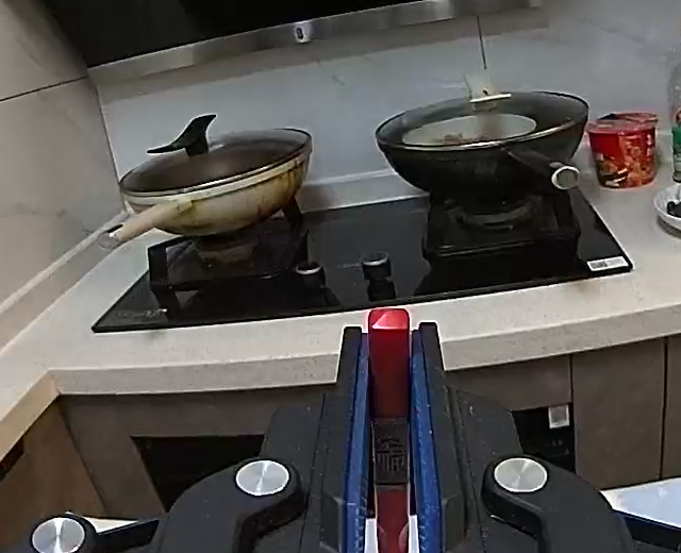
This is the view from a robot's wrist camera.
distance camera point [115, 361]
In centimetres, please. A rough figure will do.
84

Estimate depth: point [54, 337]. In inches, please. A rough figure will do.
37

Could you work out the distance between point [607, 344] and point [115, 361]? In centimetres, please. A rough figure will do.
62

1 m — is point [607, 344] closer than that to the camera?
Yes.

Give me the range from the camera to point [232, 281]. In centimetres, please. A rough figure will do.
101

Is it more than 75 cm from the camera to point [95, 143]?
Yes.

